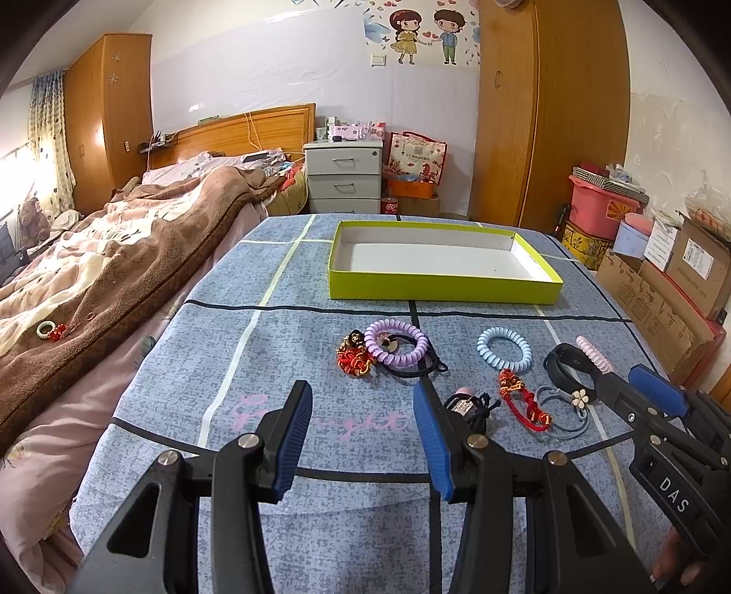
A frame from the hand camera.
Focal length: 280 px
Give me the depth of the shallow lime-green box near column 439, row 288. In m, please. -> Close to 0.279 m.
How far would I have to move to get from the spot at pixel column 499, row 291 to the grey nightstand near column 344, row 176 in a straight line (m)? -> Estimated: 1.254 m.
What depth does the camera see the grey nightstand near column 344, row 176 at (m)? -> 1.309 m or so.
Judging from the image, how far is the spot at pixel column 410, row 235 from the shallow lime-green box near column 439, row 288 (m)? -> Estimated: 0.147 m.
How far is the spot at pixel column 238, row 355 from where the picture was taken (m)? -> Estimated at 0.225 m.
